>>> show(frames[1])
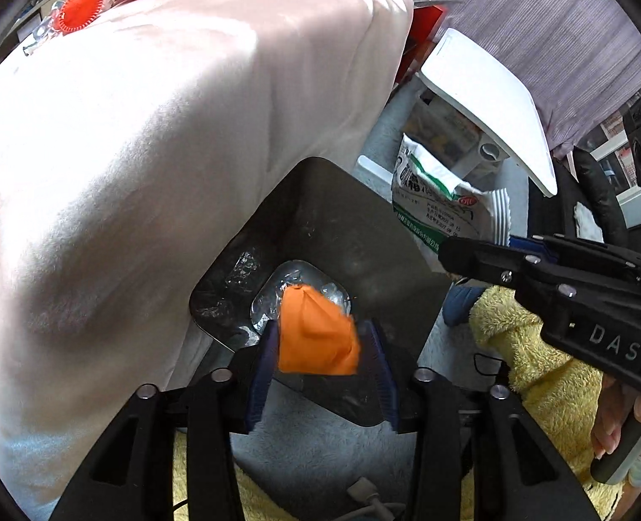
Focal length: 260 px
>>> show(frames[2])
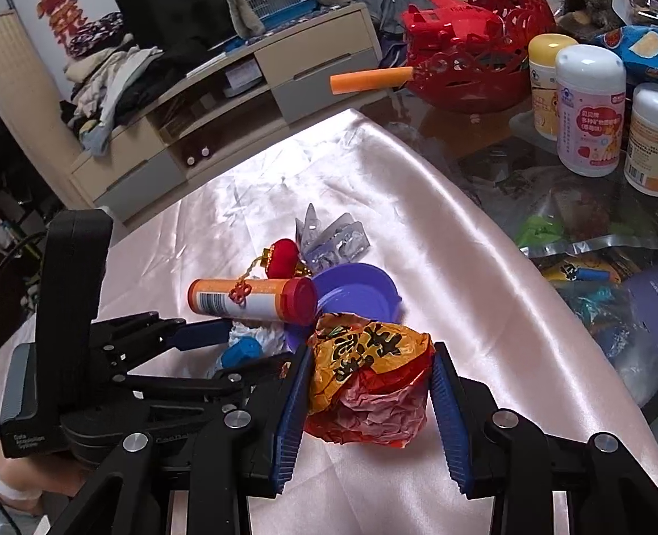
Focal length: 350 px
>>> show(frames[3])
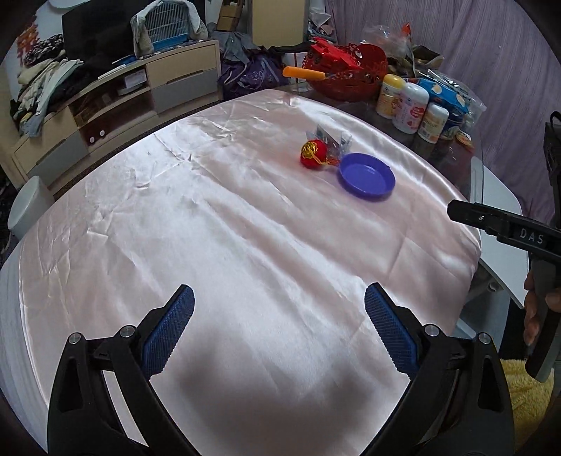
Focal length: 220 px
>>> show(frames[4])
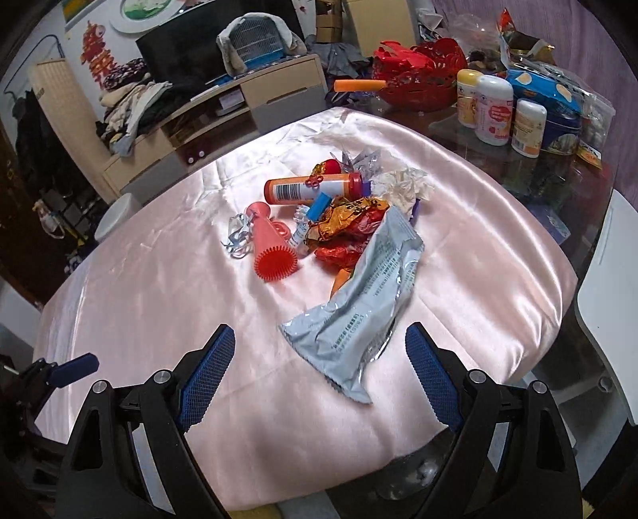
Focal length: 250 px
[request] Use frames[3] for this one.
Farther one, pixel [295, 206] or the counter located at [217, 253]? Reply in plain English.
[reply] Pixel [295, 206] is further.
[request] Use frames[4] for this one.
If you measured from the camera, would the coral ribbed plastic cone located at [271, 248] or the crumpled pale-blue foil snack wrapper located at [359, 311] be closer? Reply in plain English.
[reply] The crumpled pale-blue foil snack wrapper is nearer.
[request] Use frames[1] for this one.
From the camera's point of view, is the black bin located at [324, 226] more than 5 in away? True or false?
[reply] true
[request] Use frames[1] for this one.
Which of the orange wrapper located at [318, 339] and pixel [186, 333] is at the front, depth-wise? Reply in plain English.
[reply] Going with the orange wrapper located at [318, 339].
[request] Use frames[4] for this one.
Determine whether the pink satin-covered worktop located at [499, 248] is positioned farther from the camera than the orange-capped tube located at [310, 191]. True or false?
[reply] false
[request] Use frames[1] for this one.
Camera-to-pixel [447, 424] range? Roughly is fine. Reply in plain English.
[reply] Around 2 in.
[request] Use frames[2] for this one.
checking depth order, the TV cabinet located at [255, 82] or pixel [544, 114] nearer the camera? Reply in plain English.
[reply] Pixel [544, 114] is nearer.
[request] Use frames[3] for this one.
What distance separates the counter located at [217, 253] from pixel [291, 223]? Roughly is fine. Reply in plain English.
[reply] 3 in or so.
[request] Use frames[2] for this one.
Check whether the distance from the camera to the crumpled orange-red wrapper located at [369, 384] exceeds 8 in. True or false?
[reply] false
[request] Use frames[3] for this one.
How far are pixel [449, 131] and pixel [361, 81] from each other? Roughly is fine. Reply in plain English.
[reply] Approximately 10 in.
